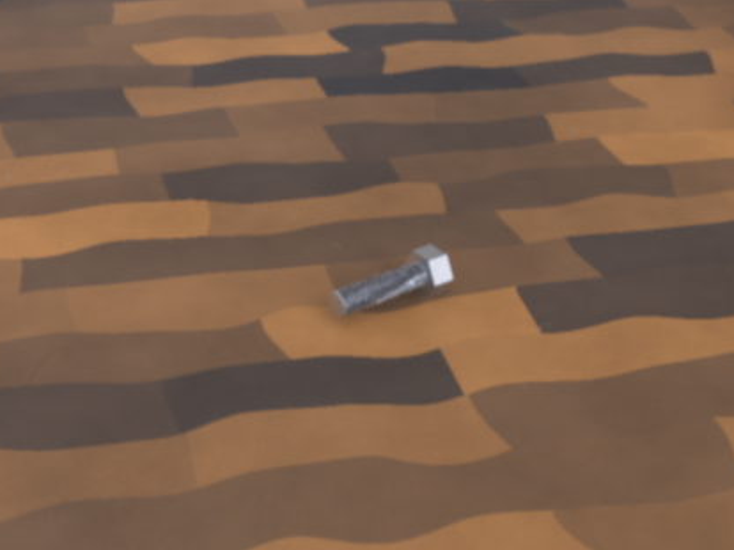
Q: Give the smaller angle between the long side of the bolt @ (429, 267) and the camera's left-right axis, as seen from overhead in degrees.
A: ~37°
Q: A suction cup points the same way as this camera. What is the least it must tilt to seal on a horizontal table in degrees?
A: ~59°
